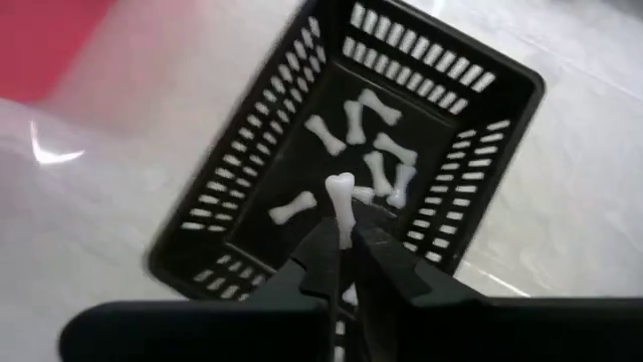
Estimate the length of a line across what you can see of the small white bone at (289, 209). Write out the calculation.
True size: about 2.6 cm
Edge pixels: (272, 219), (314, 196)
Size in pixels = sqrt((314 - 272)^2 + (219 - 196)^2) = 48 px
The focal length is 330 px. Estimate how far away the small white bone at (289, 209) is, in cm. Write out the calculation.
Distance = focal length * true size / size in pixels = 330 * 2.6 / 48 = 17.9 cm
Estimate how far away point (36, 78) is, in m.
0.181
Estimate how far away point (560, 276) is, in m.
0.182
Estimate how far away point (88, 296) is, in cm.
18.1
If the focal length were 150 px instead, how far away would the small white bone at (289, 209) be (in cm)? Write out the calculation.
Distance = focal length * true size / size in pixels = 150 * 2.6 / 48 = 8.1 cm
